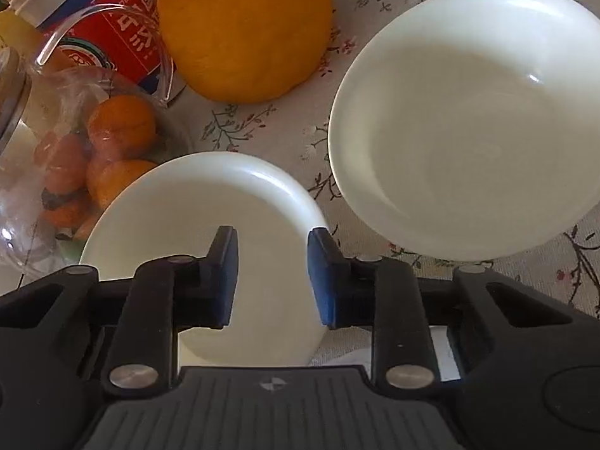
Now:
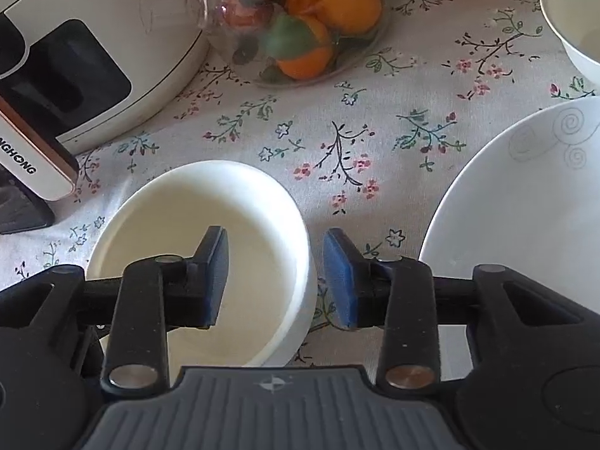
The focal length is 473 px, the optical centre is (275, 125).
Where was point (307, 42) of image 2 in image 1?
hidden
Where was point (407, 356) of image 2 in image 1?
on the gripper
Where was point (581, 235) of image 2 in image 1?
out of view
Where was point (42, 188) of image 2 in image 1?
out of view
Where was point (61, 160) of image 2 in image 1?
out of view
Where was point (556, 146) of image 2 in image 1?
hidden
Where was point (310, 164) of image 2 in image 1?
hidden
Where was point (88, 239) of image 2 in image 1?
out of view
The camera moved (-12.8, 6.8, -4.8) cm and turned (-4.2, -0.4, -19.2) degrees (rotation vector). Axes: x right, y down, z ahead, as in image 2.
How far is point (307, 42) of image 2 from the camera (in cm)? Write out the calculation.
In image 1: hidden, so can't triangulate
Depth ≈ 28.6 cm
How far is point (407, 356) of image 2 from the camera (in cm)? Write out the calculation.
In image 1: it moves with the camera, so can't triangulate
Depth ≈ 6.1 cm
